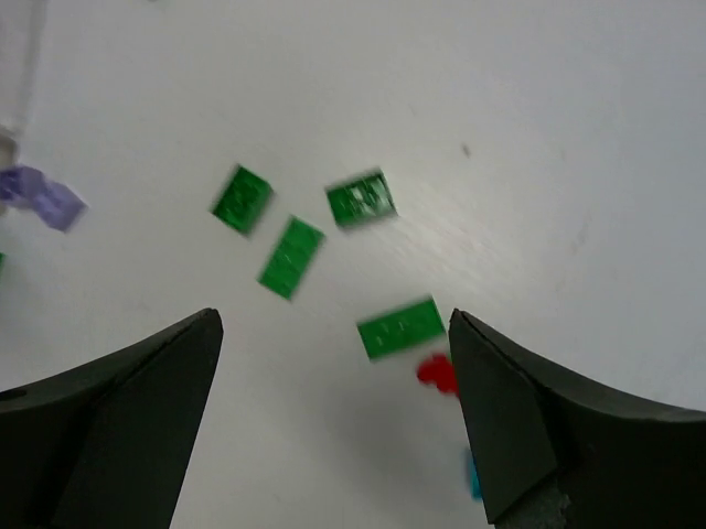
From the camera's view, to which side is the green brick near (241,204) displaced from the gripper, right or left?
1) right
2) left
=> 2
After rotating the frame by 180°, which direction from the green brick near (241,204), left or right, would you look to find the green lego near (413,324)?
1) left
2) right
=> 1
